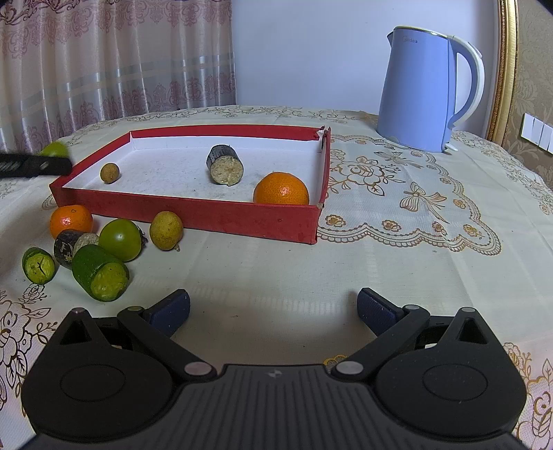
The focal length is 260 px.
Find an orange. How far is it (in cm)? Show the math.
Pixel: (281, 190)
Edges: (255, 188), (307, 188)
Apparent size = 307 - 255 = 52 px
True size ~ 4.1 cm
Depth = focal length * true size / apparent size = 260 * 4.1 / 52 = 20.5 cm
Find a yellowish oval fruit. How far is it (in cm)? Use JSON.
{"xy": [166, 230], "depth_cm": 18.1}
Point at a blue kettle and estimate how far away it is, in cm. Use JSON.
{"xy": [421, 93], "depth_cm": 35.1}
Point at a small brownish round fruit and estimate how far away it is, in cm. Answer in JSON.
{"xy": [110, 172], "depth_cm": 27.3}
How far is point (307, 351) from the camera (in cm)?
13.0
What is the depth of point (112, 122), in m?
0.59
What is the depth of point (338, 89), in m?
0.98
